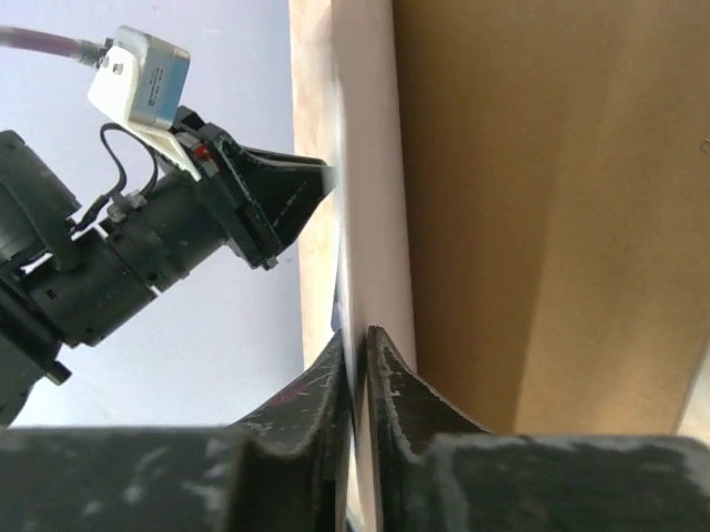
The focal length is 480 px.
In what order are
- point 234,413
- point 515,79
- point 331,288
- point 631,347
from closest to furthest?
point 631,347, point 515,79, point 331,288, point 234,413

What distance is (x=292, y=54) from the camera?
469 mm

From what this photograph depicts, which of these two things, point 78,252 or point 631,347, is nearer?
point 631,347

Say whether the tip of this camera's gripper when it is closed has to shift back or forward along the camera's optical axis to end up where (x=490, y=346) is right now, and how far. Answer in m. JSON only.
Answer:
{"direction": "forward", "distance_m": 0.074}

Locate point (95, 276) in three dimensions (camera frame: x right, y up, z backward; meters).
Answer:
(-0.146, -0.006, -0.276)

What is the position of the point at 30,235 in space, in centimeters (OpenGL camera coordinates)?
(-17.1, 1.6, -25.8)

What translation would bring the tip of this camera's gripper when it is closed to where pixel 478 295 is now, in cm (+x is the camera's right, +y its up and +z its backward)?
(5.7, 0.8, -7.7)

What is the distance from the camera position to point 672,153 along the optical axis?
13.0 cm

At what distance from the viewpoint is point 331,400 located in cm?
8.8

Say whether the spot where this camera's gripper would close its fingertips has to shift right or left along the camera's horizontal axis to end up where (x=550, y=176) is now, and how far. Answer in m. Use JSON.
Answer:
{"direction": "right", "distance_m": 0.070}

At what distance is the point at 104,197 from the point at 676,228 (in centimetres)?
30.1

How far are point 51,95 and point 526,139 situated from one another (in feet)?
1.553

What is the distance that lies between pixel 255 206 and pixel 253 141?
26.4 centimetres

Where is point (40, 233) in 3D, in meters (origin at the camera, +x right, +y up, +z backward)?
(-0.166, 0.017, -0.258)

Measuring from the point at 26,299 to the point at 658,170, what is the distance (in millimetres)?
300

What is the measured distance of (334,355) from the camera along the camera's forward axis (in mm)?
115

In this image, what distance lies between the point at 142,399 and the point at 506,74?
0.605 m

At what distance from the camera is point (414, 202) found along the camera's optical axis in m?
0.272

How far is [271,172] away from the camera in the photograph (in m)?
0.310

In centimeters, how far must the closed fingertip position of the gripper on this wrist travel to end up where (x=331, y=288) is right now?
30.8

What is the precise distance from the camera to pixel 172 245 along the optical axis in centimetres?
28.9

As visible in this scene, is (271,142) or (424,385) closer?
(424,385)

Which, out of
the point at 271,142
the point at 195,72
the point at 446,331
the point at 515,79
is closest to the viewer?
the point at 515,79

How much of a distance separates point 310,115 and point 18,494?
0.438 m

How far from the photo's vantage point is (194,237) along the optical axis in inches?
11.59

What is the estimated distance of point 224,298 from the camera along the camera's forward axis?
0.613 meters

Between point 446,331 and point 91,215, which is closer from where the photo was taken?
point 446,331
